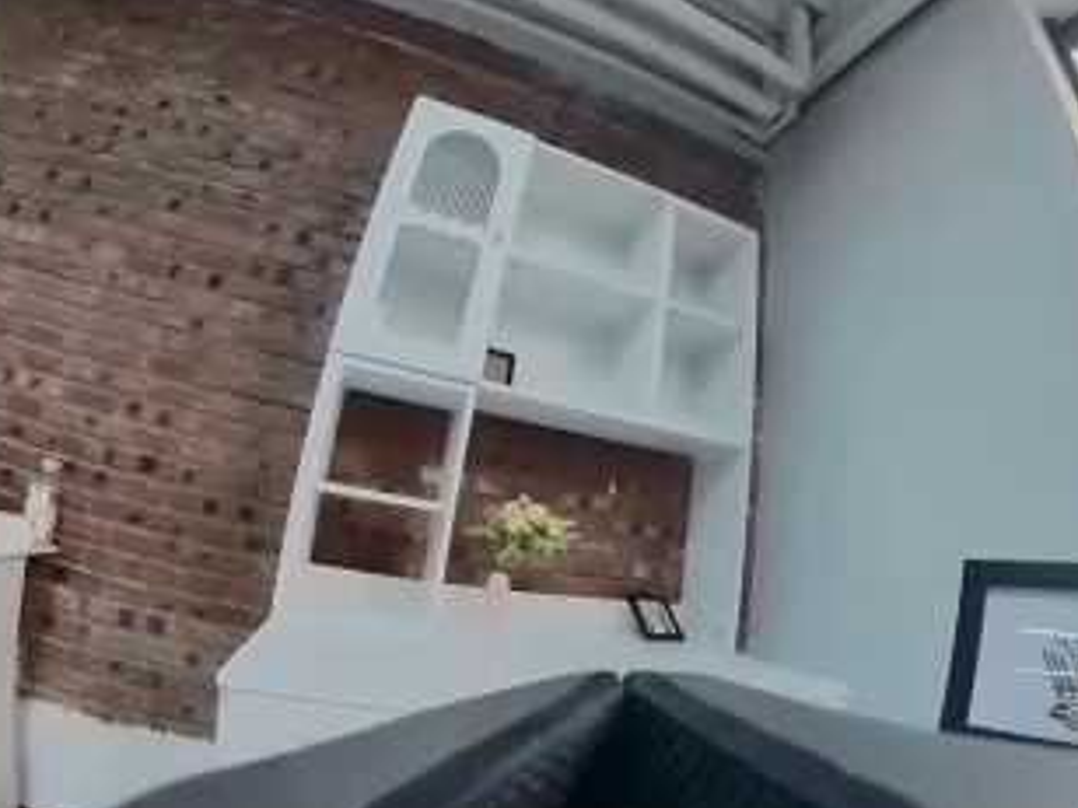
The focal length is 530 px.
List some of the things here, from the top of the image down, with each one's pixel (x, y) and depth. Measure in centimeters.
- white shelf cabinet: [498, 271]; 108.9 cm
- small photo frame: [656, 617]; 127.6 cm
- white desk: [302, 676]; 56.9 cm

